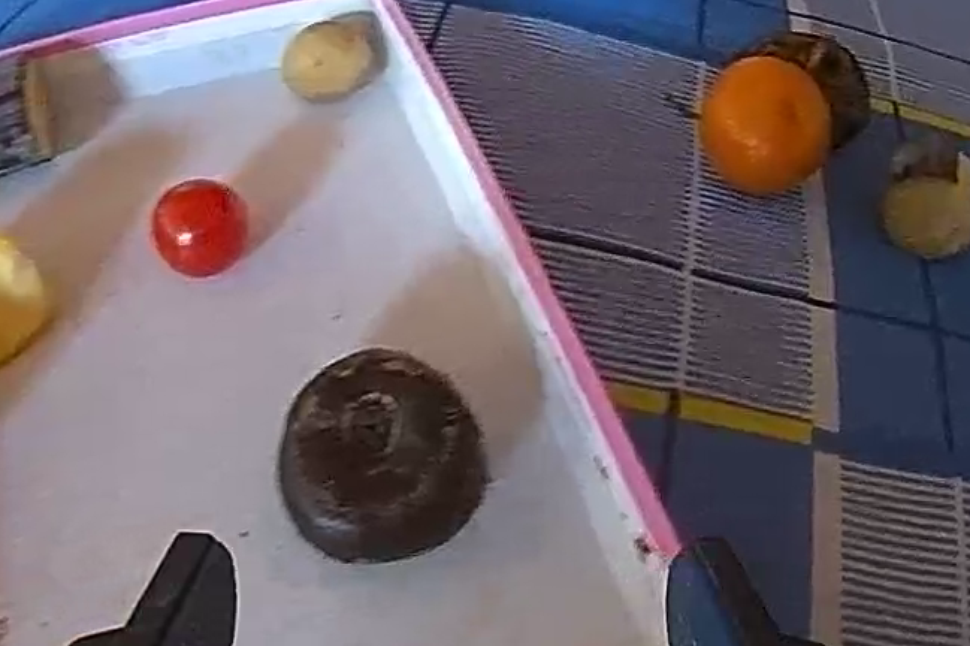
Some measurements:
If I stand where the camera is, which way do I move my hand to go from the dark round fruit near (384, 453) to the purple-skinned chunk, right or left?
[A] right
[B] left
[B]
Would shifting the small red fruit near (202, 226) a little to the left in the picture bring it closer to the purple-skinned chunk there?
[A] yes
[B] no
[A]
